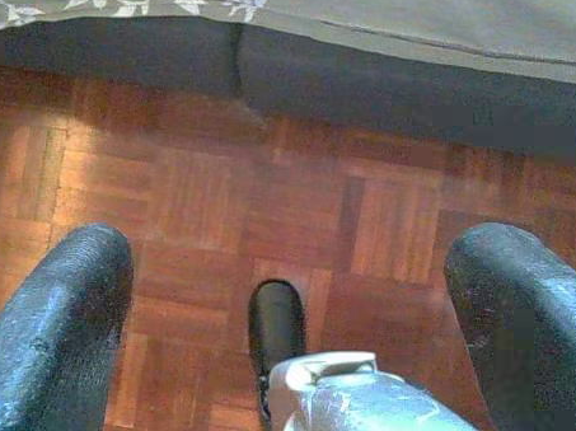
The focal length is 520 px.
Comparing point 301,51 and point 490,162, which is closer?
point 301,51

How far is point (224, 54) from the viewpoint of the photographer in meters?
0.476

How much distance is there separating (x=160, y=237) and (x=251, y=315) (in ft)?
0.539

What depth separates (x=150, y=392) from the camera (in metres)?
0.683

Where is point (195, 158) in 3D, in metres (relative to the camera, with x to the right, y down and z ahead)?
(-0.129, -0.078, 0.693)

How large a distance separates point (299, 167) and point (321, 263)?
13.5 centimetres

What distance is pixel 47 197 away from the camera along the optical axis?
686 millimetres

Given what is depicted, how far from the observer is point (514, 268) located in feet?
0.280

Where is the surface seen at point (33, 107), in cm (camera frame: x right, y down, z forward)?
(-35.3, -15.0, 68.2)

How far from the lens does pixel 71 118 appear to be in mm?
689

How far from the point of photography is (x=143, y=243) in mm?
694

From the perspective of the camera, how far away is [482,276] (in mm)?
93

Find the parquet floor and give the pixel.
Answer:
(187, 197)

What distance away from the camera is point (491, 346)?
0.090 metres

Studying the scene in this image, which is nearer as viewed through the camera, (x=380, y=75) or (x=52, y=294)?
(x=52, y=294)

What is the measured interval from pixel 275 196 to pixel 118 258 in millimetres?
607

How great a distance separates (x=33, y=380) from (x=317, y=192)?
652 millimetres

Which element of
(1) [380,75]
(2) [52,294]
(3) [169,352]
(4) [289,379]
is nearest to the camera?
(2) [52,294]
